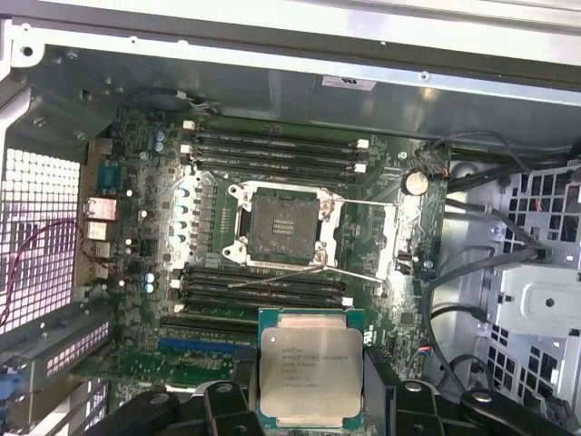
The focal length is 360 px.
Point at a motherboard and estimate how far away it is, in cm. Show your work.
Position in the image: (221, 218)
Endpoints: (90, 251), (427, 276)
Apparent span = √((427 − 90)² + (276 − 251)²) = 338 px
Actual span ≈ 30.1 cm
Distance = focal length × actual span ÷ apparent span = 360 × 30.1 ÷ 338 = 32.1 cm
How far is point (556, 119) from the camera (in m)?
0.22
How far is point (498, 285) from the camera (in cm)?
25.0
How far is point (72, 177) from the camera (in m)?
0.28
